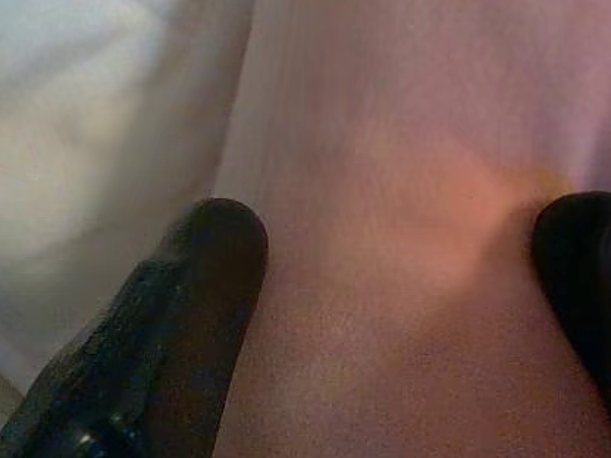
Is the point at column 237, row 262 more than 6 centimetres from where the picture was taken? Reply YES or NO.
YES
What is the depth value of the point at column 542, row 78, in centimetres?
9.2 centimetres
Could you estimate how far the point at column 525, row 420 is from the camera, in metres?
0.088 metres
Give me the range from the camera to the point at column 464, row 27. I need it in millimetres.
94 millimetres
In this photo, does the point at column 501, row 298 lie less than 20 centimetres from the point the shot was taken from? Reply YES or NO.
YES
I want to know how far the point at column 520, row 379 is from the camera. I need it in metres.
0.090 metres
